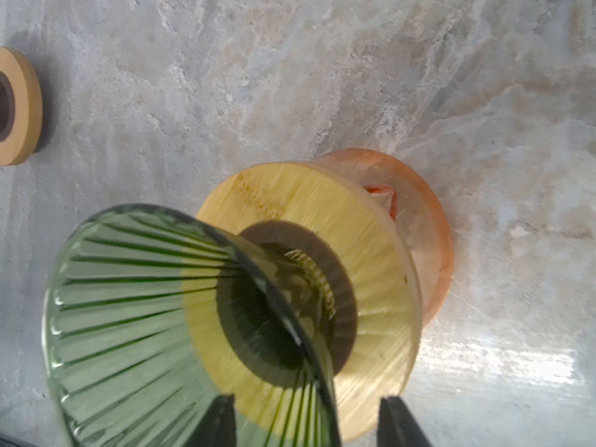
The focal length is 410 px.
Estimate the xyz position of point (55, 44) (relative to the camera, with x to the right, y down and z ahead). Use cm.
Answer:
(-21.6, -15.1, 35.7)

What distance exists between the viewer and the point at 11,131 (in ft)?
1.180

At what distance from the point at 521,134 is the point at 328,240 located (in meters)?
0.121

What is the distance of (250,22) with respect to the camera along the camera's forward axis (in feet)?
0.845

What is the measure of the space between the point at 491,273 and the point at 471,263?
10 millimetres

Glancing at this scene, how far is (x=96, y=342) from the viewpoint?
134 millimetres

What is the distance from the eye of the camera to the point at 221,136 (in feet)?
0.927

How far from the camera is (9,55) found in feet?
1.141

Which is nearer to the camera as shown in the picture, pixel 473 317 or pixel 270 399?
pixel 270 399

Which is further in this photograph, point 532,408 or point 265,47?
point 265,47

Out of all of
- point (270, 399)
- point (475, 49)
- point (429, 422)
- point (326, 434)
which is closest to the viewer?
point (326, 434)

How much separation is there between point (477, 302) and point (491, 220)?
0.042 metres

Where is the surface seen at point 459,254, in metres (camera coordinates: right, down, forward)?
(0.086, 0.015, 0.216)

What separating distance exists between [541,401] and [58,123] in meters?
0.412

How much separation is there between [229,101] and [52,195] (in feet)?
0.724

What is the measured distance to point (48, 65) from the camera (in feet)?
1.203

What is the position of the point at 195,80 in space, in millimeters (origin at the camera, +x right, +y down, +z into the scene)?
(-74, -97, 287)

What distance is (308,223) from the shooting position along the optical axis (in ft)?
0.469

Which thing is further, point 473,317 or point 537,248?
point 473,317

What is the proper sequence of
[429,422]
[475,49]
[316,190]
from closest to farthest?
[316,190] → [475,49] → [429,422]

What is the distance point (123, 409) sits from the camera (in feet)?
0.458

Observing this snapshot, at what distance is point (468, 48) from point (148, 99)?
233 millimetres

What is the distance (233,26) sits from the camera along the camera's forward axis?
0.868 feet
